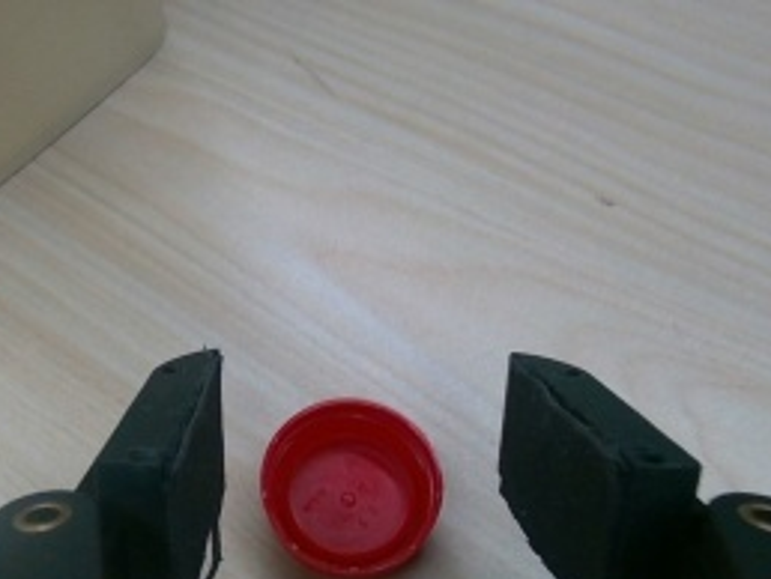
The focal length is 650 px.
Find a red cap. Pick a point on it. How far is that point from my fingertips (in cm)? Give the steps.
Where the fingertips would meet: at (358, 395), depth ≈ 11.2 cm
Red cap: at (348, 476), depth ≈ 12.7 cm
Ahead = object depth - fingertip depth = 12.7 - 11.2 = 1.5 cm
Right of the fingertips ≈ -0.1 cm
Down from the fingertips ≈ 1.7 cm
Straight-line distance = sqrt(ahead^2 + right^2 + down^2) = sqrt(1.5^2 + (-0.1)^2 + 1.7^2) = 2.3 cm
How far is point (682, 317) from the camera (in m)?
0.147
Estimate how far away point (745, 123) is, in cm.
17.8
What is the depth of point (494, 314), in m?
0.148
